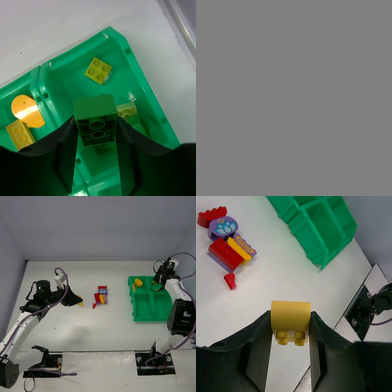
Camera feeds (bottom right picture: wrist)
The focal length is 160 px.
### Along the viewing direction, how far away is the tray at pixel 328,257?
50.1 cm

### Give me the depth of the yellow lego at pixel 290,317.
12.2 cm

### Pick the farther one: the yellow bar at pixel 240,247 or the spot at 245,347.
the yellow bar at pixel 240,247

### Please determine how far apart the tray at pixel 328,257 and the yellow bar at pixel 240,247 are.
27.1 cm

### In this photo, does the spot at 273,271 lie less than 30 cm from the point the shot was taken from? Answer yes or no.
no

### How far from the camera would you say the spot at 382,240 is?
69.5 cm

